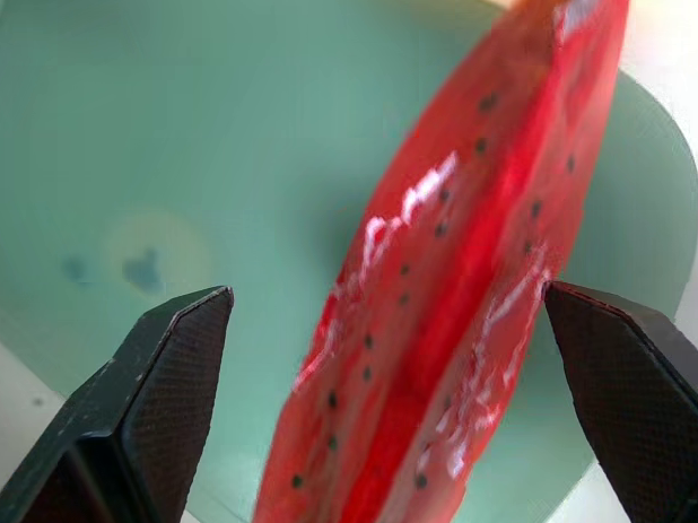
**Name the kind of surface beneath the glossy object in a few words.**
A smooth, pale green surface

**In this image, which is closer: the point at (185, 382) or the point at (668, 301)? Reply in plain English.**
the point at (185, 382)

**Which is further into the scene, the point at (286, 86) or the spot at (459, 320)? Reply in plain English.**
The point at (286, 86) is the more distant one.

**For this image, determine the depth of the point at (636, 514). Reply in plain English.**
The depth is 71 millimetres.

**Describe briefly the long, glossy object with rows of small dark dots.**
A shiny red plastic-like item, possibly a pouch

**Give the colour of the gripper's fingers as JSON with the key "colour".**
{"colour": "black"}

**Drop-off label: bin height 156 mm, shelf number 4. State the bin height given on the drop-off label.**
The bin height on the label is 156 mm.

